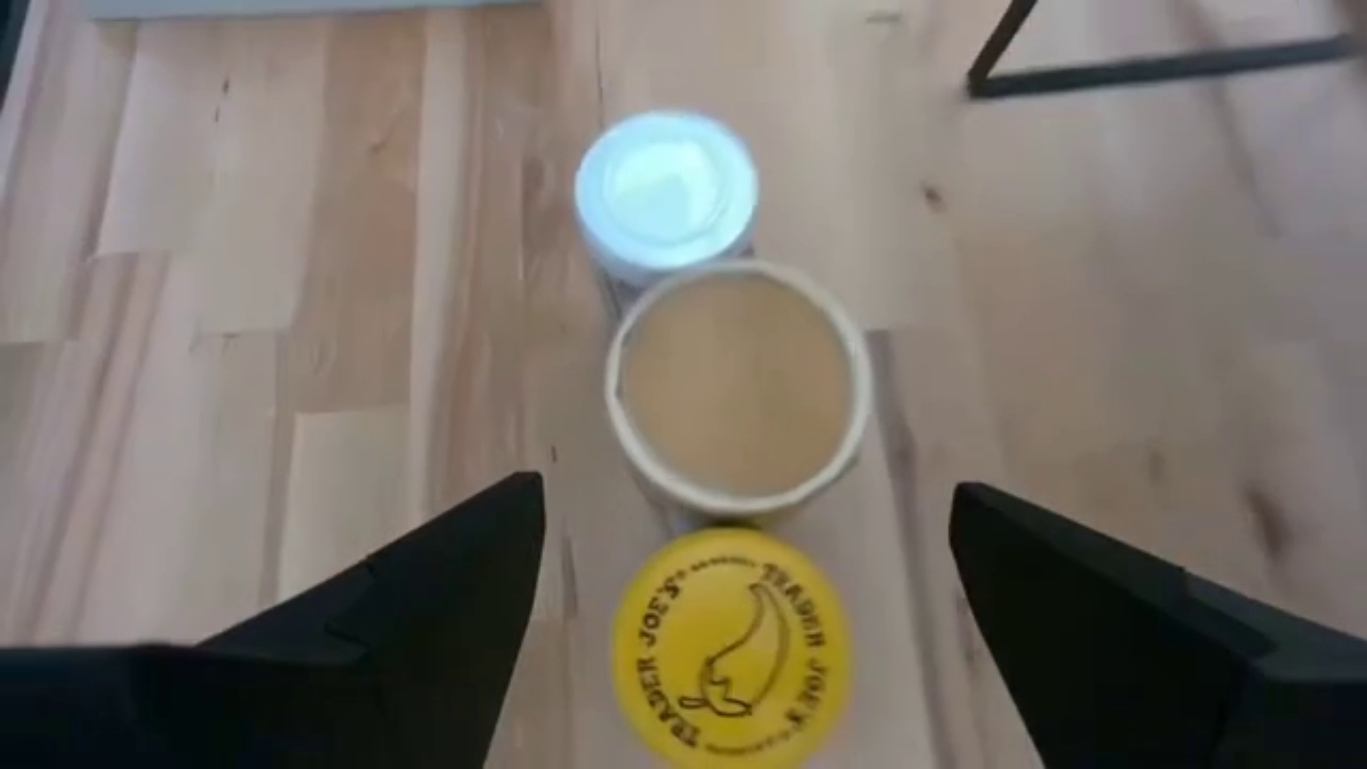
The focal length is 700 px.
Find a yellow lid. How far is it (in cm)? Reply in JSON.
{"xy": [729, 633], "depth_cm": 13.6}
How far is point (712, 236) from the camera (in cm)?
16.5
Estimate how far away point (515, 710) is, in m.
0.232
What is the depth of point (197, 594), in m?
0.243
